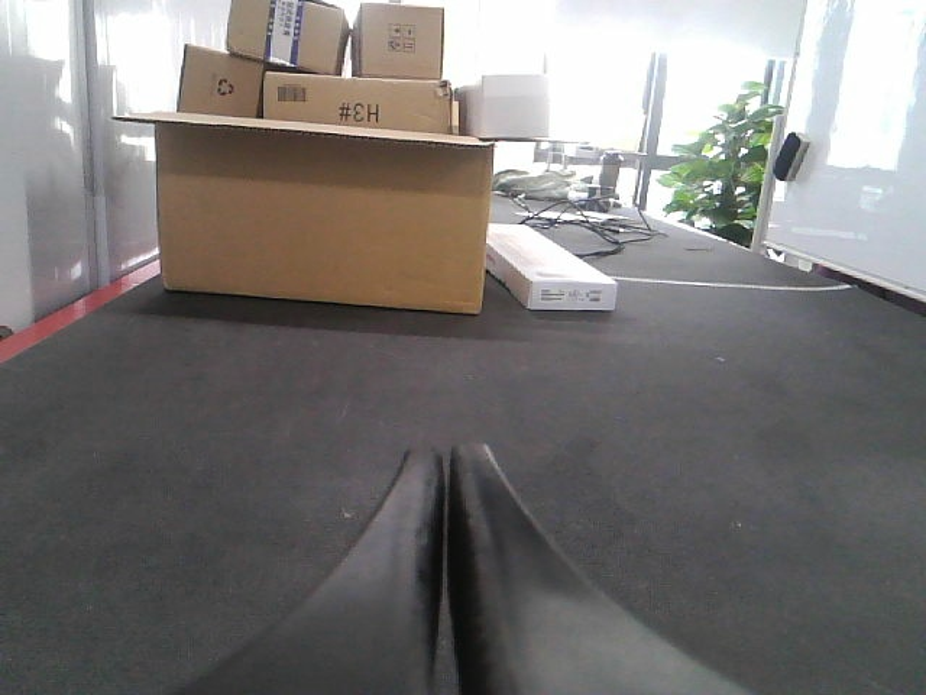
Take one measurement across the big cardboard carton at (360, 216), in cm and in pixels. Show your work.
Actual size: about 43.7 cm
Endpoints: (159, 200), (486, 227)
Apparent size = sqrt((486 - 159)^2 + (227 - 200)^2) = 328 px
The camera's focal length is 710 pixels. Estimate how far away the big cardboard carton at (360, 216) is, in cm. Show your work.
Distance from the camera = focal length * actual size / apparent size = 710 * 43.7 / 328 = 94.6 cm
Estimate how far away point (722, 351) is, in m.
0.93
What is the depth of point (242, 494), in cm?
49.6
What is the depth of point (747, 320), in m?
1.09
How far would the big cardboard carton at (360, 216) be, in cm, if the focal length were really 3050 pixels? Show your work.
Distance from the camera = focal length * actual size / apparent size = 3050 * 43.7 / 328 = 406.4 cm
